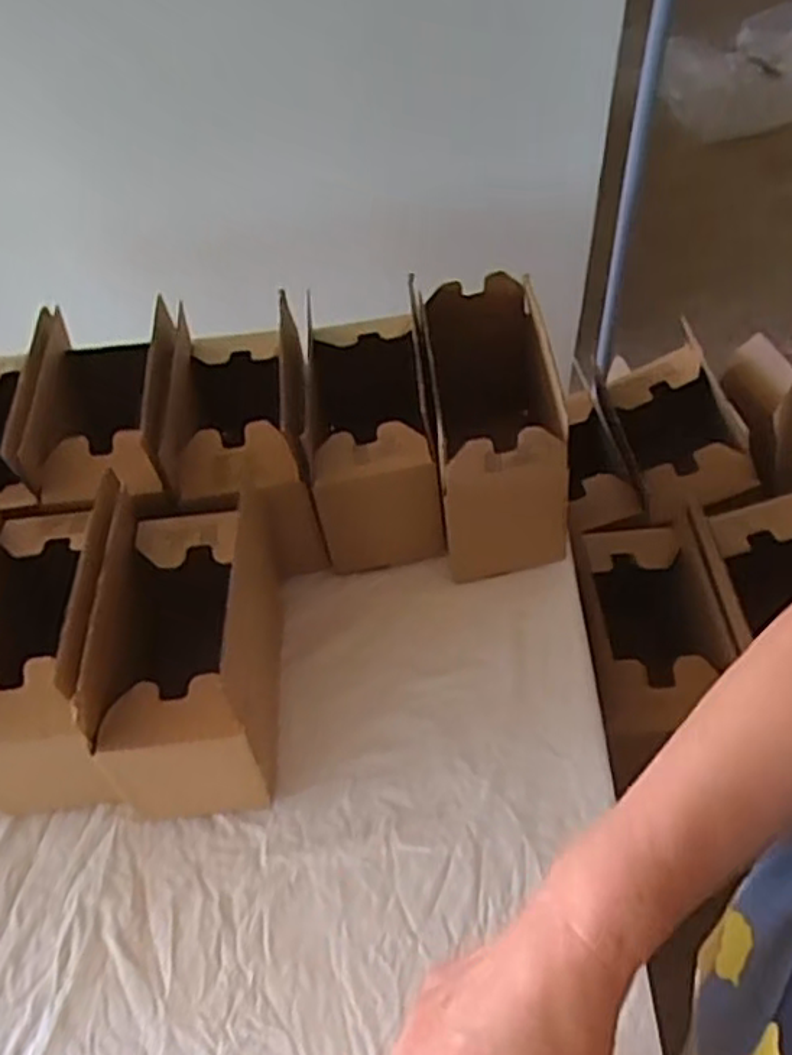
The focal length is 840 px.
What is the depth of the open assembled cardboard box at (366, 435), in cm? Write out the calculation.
Endpoints: (308, 297), (345, 573)
Real size ≈ 25.6 cm
Size in the image = √((345 - 308)² + (573 - 297)²) = 278 px
Distance from the camera = focal length · real size / size in the image = 840 · 25.6 / 278 = 77.4 cm
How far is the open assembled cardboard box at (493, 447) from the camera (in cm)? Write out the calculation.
Endpoints: (486, 278), (519, 571)
Real size ≈ 26.6 cm
Size in the image = √((519 - 486)² + (571 - 278)²) = 295 px
Distance from the camera = focal length · real size / size in the image = 840 · 26.6 / 295 = 75.7 cm
